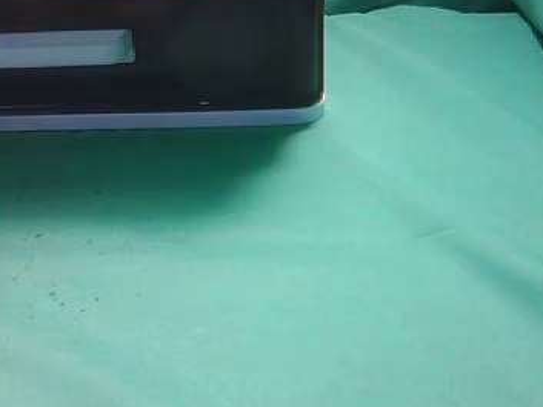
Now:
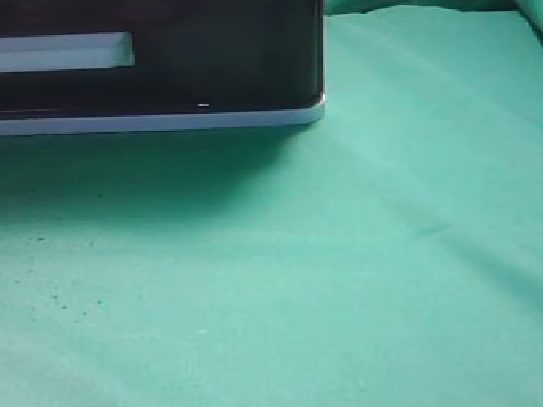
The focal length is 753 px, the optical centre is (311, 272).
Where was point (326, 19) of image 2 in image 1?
[327, 18]
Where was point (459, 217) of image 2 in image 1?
[458, 218]
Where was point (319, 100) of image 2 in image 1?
[319, 100]
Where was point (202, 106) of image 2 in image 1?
[202, 104]
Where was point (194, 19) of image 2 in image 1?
[195, 17]
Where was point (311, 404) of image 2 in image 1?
[309, 404]
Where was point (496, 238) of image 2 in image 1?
[495, 240]
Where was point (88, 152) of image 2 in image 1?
[87, 149]
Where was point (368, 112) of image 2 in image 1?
[368, 113]
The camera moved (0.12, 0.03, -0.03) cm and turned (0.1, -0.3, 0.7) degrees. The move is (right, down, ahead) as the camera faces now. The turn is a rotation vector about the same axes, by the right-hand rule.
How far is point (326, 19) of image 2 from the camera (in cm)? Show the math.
Same point in image 1: (327, 18)
Lens distortion: small
With the camera's turn undone = (327, 18) rotated by (-0.1, 0.3, -0.7) degrees = (328, 19)
Parallax in x = 328 - 326 = 2 px, too small to triangulate
Depth by eye ≈ 65.3 cm
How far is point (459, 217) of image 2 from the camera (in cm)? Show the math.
Same point in image 1: (458, 218)
Lens distortion: small
With the camera's turn undone = (458, 218) rotated by (-0.1, 0.3, -0.7) degrees = (461, 217)
Parallax in x = 461 - 459 = 2 px, too small to triangulate
Depth by eye ≈ 40.9 cm
